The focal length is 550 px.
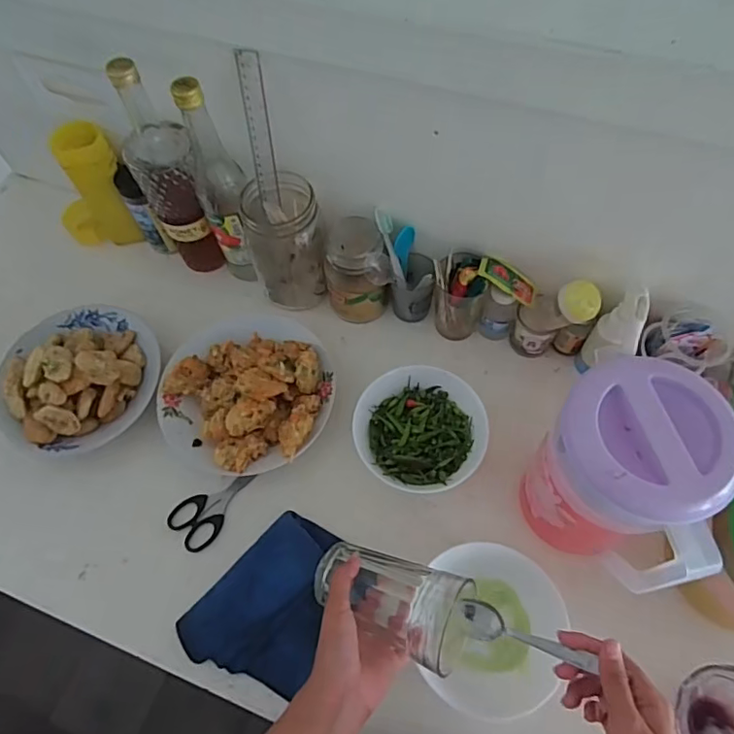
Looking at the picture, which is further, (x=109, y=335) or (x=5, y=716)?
(x=5, y=716)

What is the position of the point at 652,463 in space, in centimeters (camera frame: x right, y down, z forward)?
(20.6, 6.9, 39.2)

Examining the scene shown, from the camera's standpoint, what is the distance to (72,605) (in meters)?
0.57

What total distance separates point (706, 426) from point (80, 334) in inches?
26.51

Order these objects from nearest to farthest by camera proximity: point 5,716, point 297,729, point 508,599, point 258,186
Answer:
point 297,729 < point 508,599 < point 258,186 < point 5,716

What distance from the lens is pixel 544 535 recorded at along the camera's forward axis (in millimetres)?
579

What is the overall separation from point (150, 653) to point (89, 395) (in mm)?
287

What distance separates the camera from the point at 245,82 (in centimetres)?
52.9

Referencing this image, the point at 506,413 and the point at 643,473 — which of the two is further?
the point at 506,413

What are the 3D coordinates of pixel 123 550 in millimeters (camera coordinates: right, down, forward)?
(-264, 199, 592)

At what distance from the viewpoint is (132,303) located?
2.474 ft

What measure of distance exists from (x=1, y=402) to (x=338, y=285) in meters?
0.42

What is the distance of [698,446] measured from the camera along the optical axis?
0.39 metres

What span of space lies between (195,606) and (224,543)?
6.8 cm

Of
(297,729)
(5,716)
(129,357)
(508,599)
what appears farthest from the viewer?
(5,716)

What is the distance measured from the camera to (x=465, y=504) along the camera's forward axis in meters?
0.59

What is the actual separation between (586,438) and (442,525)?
23.3cm

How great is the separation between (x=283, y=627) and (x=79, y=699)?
0.96 meters

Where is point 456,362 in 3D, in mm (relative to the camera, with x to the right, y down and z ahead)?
(115, -6, 696)

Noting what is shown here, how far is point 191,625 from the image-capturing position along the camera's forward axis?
0.55 metres

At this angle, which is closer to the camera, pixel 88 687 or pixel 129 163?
pixel 129 163

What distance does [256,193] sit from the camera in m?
0.61

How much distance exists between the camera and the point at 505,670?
0.52 m
